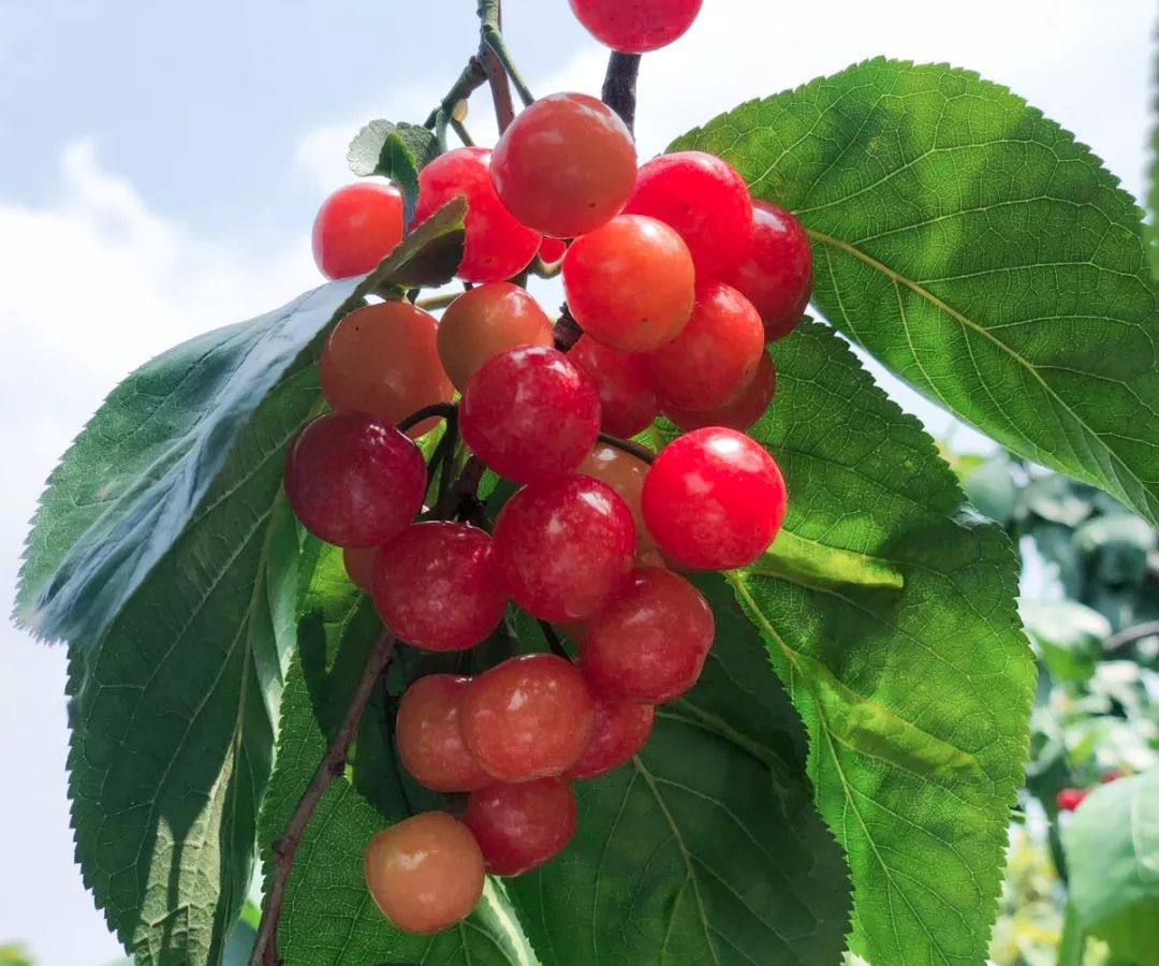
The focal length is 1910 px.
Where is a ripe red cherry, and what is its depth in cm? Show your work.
Location: (565, 164)
Edge pixels: (508, 210), (619, 119)
Size in pixels = sqrt((619 - 508)^2 + (210 - 119)^2) = 144 px
Real size ≈ 1.7 cm
Depth = focal length * real size / size in pixels = 1910 * 1.7 / 144 = 22.5 cm
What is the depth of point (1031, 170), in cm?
27.2
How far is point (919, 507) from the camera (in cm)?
28.2
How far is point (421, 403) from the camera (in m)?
0.25
